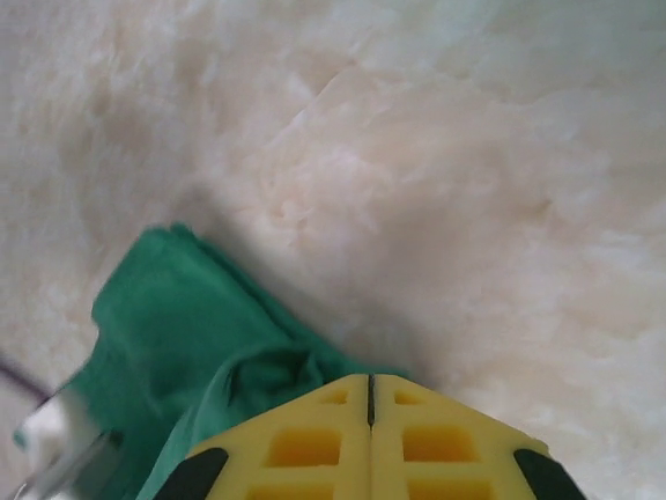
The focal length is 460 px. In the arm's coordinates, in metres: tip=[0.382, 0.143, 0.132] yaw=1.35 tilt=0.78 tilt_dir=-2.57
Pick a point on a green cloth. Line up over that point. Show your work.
Green cloth: at (199, 352)
Going straight down, the gripper lands at: (535, 325)
Offset right in the picture ≈ -0.204 m
Offset up in the picture ≈ -0.029 m
Picture right, in the arm's axes = (cos(yaw), sin(yaw)) = (cos(1.35), sin(1.35)) = (0.219, 0.976)
Picture up, in the arm's axes = (-sin(yaw), cos(yaw)) = (-0.976, 0.219)
Move = offset right * picture right + offset up * picture up = -0.204 * (0.219, 0.976) + (-0.029) * (-0.976, 0.219) = (-0.016, -0.205) m
Target = tip + move = (0.382, 0.143) + (-0.016, -0.205) = (0.366, -0.062) m
Distance to move = sqrt((-0.016)^2 + (-0.205)^2) = 0.206 m
Lined up to begin with (within 0.02 m)? 0.206 >= 0.02, so no
